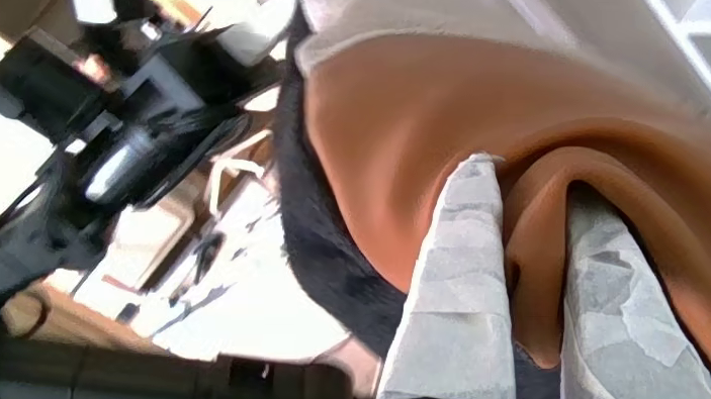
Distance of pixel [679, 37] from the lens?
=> Approximately 72.3 cm.
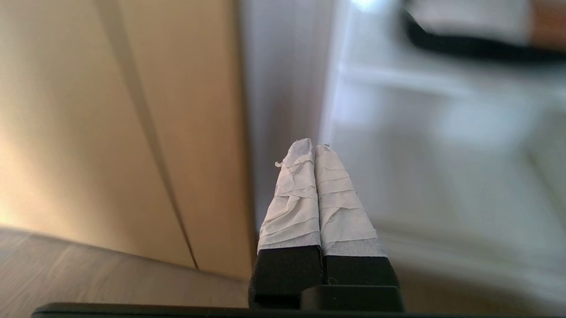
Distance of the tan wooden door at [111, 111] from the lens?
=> Approximately 51.0 cm.
